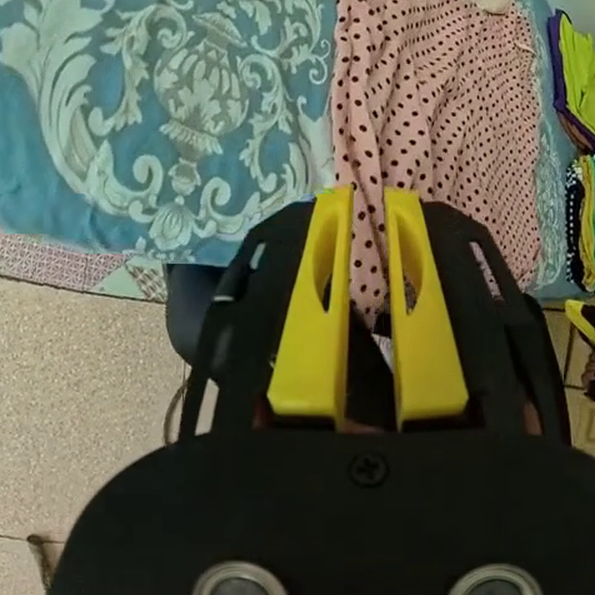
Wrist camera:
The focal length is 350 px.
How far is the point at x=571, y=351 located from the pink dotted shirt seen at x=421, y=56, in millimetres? My estimate is 1880 millimetres.
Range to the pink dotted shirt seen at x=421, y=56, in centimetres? Looks like 36.8 centimetres.
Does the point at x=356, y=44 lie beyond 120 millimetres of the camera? Yes
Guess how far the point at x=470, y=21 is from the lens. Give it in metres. 0.434 metres or so.
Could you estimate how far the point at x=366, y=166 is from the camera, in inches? I'd say 12.3 inches.
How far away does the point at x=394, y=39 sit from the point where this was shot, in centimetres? 32.5 centimetres.
